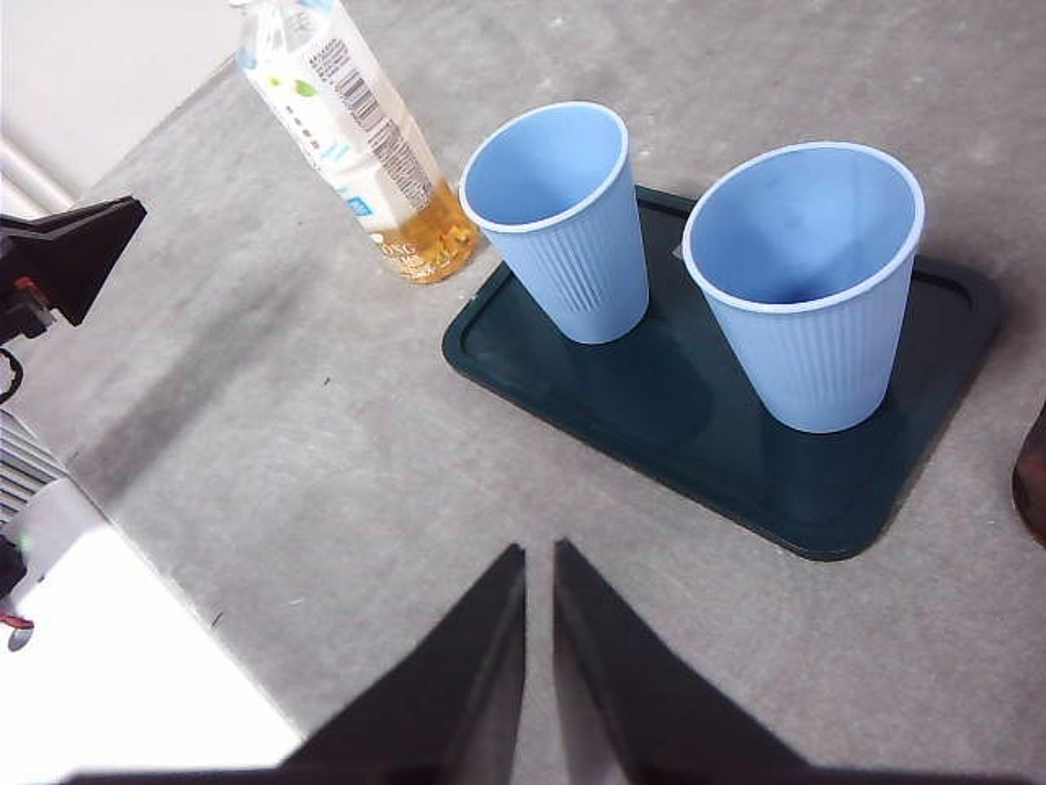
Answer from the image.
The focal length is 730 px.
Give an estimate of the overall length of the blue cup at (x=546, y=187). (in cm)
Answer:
12 centimetres
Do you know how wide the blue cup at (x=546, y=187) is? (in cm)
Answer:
7 centimetres
